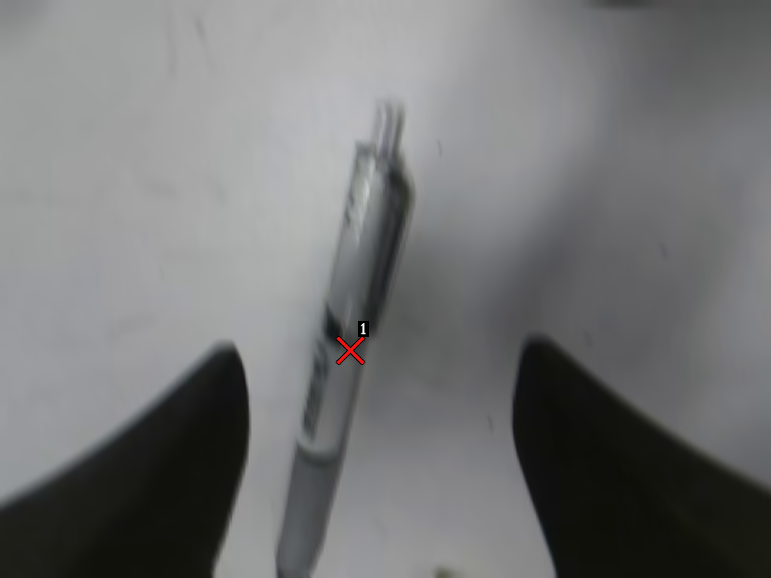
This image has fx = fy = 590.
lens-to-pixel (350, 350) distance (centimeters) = 15.9
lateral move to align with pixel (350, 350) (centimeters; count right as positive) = -0.8
